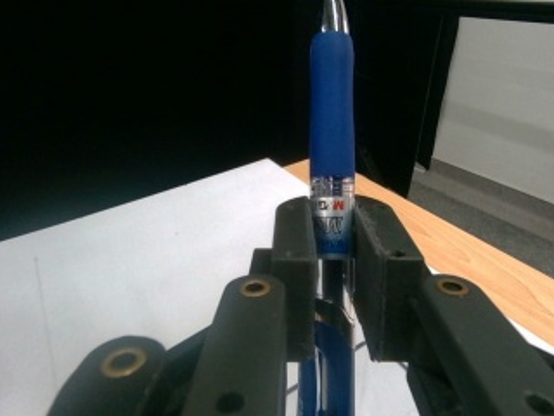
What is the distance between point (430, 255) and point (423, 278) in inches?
13.08

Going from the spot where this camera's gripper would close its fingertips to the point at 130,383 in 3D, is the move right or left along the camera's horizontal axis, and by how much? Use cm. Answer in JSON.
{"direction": "left", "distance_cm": 3.5}

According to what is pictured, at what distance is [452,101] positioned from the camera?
156.7 centimetres

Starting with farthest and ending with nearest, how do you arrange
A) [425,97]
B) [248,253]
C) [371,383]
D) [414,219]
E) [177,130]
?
[425,97] → [177,130] → [414,219] → [248,253] → [371,383]

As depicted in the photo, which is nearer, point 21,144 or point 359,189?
point 359,189

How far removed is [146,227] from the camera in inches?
16.11

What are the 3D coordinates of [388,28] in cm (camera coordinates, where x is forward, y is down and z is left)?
(112.3, -54.6, -34.1)

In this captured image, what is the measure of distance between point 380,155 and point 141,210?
1.050 metres

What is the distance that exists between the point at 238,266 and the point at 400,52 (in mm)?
1015

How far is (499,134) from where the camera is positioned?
1.449 meters

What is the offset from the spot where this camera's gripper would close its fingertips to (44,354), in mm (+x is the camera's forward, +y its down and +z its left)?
(171, 101, 184)

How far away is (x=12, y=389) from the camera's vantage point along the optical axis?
0.260 m

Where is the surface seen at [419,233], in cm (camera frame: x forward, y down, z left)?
(40.9, 2.8, -15.8)

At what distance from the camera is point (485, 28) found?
135.5 cm

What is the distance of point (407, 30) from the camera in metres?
1.075

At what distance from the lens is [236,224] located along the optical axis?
0.405 metres

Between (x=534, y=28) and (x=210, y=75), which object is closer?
(x=210, y=75)

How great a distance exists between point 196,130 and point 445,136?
116.6 cm

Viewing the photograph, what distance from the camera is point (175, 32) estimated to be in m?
0.898

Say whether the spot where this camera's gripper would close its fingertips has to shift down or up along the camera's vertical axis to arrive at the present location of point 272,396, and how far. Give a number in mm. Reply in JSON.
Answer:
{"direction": "down", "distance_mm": 17}

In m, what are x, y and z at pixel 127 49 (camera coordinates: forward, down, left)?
(0.835, -0.346, 0.325)

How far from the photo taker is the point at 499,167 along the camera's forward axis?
149.6cm

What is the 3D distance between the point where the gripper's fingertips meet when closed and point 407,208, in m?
0.367

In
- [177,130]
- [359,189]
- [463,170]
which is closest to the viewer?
[359,189]

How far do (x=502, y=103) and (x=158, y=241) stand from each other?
58.26 inches

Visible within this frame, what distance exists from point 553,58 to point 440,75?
16.17 inches

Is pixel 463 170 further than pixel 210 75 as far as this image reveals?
Yes
